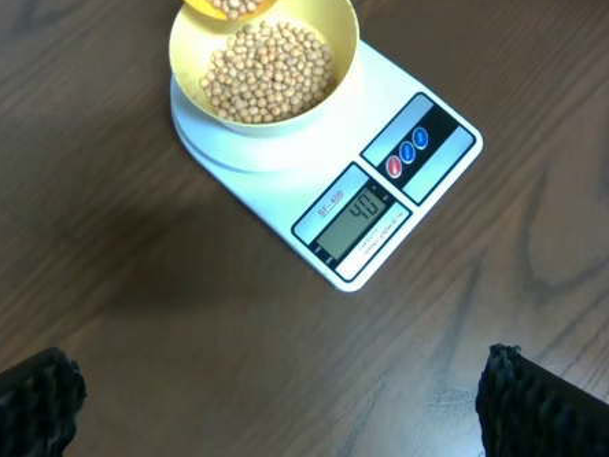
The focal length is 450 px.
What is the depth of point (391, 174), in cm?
31.4
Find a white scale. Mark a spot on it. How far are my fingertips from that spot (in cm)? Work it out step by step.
Where the fingertips would meet: at (278, 379), depth ≈ 9.5 cm
White scale: at (342, 181), depth ≈ 31.3 cm
Ahead = object depth − fingertip depth = 31.3 − 9.5 = 21.8 cm
Right of the fingertips ≈ 4.2 cm
Down from the fingertips ≈ -6.1 cm
Total distance = √(ahead² + right² + down²) = √(21.8² + 4.2² + (-6.1)²) = 23.0 cm
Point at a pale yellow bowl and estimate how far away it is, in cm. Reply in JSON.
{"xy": [314, 6], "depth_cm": 30.5}
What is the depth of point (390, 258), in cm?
31.7
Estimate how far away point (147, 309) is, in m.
0.324
